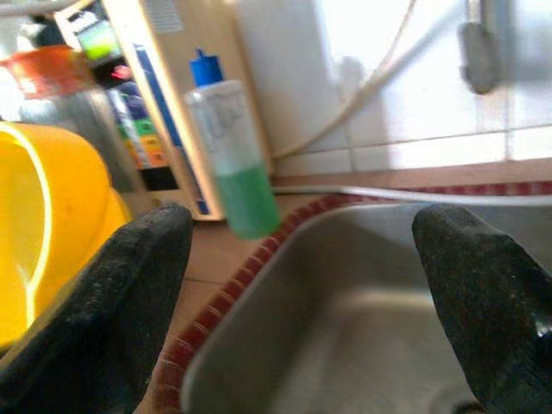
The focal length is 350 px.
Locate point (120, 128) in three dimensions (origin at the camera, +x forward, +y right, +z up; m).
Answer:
(0.434, -0.197, 0.093)

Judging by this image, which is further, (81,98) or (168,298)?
(81,98)

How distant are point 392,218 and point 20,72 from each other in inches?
17.47

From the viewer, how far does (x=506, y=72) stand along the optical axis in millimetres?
379

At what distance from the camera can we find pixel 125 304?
0.198 ft

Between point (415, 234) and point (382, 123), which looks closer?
point (415, 234)

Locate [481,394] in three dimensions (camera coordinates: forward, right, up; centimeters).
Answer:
(6.9, 4.1, -3.9)

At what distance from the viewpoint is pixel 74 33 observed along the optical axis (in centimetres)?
39.9

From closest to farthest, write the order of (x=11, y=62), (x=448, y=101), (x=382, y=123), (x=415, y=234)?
(x=415, y=234) < (x=11, y=62) < (x=448, y=101) < (x=382, y=123)

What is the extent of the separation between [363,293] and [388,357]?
9.0 centimetres

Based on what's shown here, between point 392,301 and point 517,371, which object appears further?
point 392,301

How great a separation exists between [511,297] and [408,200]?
363 mm

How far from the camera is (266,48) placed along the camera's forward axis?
0.494m

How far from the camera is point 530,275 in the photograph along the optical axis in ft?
0.207

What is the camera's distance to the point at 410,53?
41.3cm

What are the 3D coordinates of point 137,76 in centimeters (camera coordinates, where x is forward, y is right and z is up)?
(38.4, -15.5, 13.9)

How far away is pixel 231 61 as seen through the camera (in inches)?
18.10

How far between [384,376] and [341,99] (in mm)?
347

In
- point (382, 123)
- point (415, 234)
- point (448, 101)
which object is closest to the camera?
point (415, 234)

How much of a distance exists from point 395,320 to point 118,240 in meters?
0.432

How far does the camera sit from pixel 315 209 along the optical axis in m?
0.454

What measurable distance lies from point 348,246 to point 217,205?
17.7 cm

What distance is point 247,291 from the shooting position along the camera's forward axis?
13.49 inches
